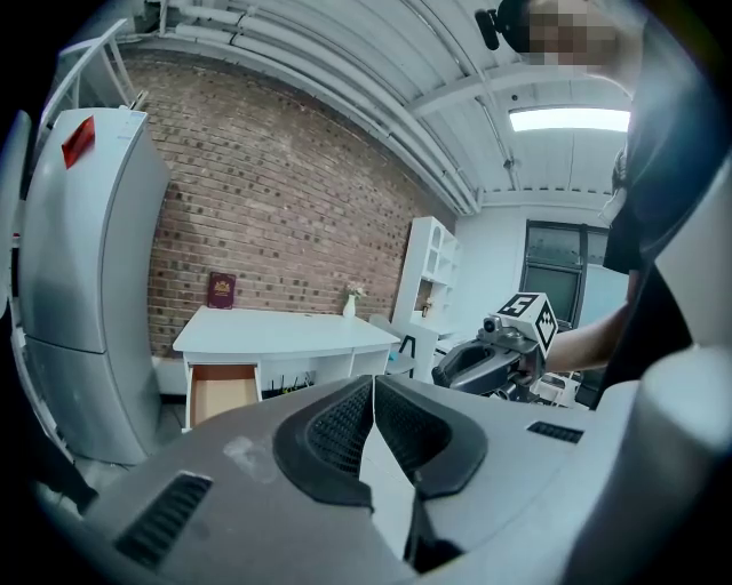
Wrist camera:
Q: Estimate depth: the drawer @ (223, 394).
A: 1.8 ft
Q: Please tell me the depth of the surface at (273, 231) as seen from the camera.
A: 3.5 ft
Q: Is the surface at (484, 214) located more distant from the camera compared to the surface at (466, 371)? Return a boolean.
A: true
Q: Where along the depth axis is the surface at (420, 275), counting from the camera?
A: 5.8 ft
Q: How far is the surface at (514, 374) from where the picture was taken?
A: 0.6 ft
Q: How far does the camera sit from the surface at (454, 147)?
A: 5.4 ft
Q: Is the gap between the camera and the surface at (363, 211) smaller than 3.6 ft? Return a boolean.
A: false
